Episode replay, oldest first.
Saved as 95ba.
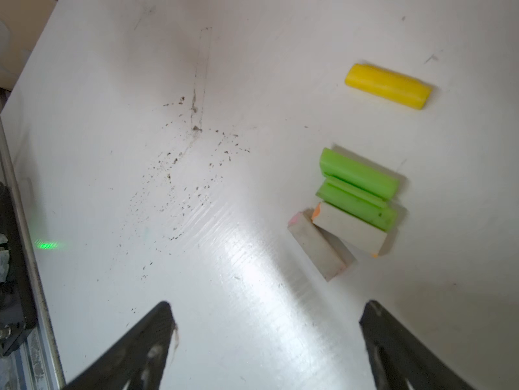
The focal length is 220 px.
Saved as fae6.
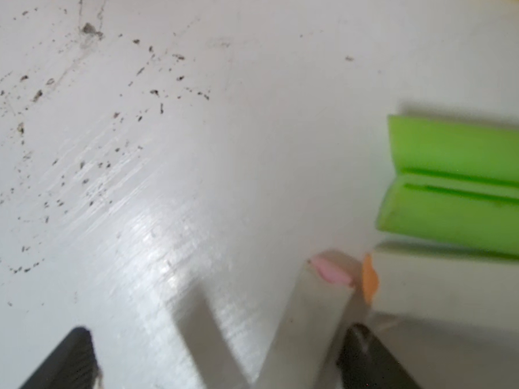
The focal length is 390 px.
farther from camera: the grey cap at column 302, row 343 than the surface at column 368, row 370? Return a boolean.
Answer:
True
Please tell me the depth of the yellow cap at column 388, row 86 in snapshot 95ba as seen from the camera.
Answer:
Approximately 4.4 inches
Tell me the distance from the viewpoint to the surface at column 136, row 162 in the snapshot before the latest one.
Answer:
Approximately 8.3 inches
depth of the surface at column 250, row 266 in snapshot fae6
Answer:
Approximately 4.5 inches
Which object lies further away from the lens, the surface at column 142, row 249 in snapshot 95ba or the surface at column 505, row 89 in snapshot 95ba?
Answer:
The surface at column 142, row 249 in snapshot 95ba
